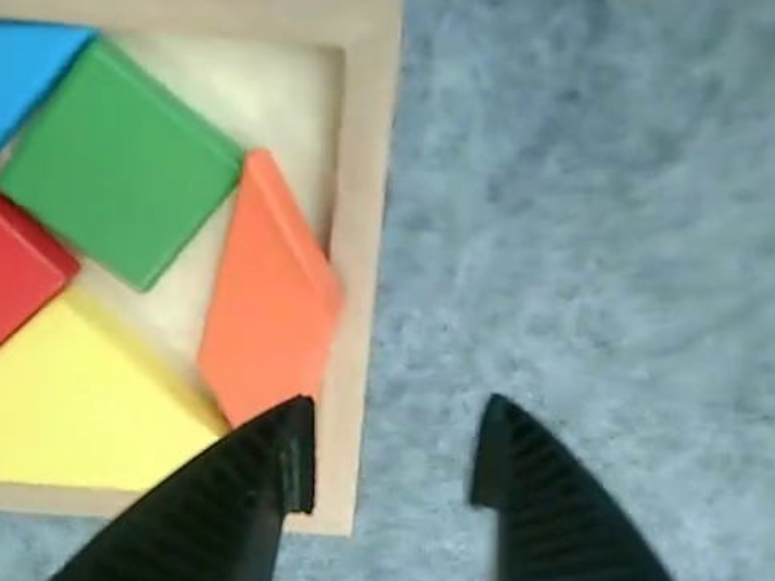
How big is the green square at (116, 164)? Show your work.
Actual span ≈ 3.6 cm
Opposite edges: (41, 104), (198, 231)
Apparent span = √((198 - 41)² + (231 - 104)²) = 202 px
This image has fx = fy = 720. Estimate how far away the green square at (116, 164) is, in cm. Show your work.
Depth = focal length · actual span / apparent span = 720 · 3.6 / 202 = 12.8 cm
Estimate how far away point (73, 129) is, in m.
0.13
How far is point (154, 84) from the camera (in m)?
0.13
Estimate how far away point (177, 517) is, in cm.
9.3
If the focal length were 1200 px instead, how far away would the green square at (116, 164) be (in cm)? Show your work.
Depth = focal length · actual span / apparent span = 1200 · 3.6 / 202 = 21.4 cm
